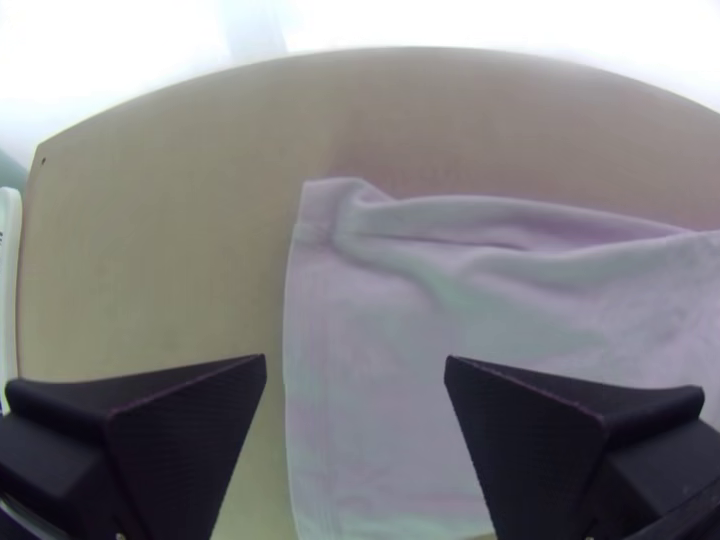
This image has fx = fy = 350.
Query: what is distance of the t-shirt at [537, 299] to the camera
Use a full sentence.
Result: From the lens, the t-shirt at [537, 299] is about 177 millimetres away.
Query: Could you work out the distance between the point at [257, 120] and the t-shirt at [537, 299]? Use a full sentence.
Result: The 3D distance between the point at [257, 120] and the t-shirt at [537, 299] comes to 203 millimetres.
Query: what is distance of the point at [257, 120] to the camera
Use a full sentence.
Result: The distance from the camera to the point at [257, 120] is 201 millimetres.
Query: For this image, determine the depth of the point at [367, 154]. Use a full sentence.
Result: In camera coordinates, the point at [367, 154] has a depth of 195 millimetres.
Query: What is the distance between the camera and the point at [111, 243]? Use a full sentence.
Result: The photo places the point at [111, 243] at a depth of 186 millimetres.
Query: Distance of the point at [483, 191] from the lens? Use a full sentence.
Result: The range from the camera to the point at [483, 191] is 190 millimetres.
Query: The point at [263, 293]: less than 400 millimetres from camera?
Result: Yes.
